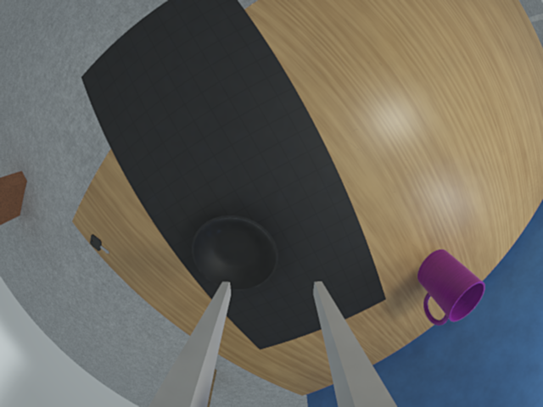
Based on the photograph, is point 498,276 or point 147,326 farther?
point 147,326

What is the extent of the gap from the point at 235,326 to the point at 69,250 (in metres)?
1.860

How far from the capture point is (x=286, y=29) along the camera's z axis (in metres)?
0.220

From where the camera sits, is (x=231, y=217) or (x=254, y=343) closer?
(x=231, y=217)

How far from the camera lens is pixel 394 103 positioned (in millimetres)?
246

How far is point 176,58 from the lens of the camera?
230 millimetres

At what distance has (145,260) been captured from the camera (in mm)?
320

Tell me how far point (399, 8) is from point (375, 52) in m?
0.101

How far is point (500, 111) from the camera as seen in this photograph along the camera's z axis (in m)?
0.232

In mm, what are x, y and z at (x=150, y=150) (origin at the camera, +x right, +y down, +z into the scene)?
(-164, -72, 267)

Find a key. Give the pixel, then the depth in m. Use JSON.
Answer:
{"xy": [97, 243], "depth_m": 0.311}

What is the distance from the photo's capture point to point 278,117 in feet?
0.839

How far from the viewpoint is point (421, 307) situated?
0.355 metres

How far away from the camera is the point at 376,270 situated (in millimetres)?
321

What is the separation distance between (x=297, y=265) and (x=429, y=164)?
251mm

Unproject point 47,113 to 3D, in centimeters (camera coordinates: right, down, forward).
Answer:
(-164.4, -66.4, 94.7)

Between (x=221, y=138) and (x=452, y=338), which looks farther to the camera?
(x=452, y=338)

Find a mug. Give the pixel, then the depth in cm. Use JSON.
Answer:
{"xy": [449, 287], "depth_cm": 24.2}

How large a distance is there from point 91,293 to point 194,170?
2.061 meters
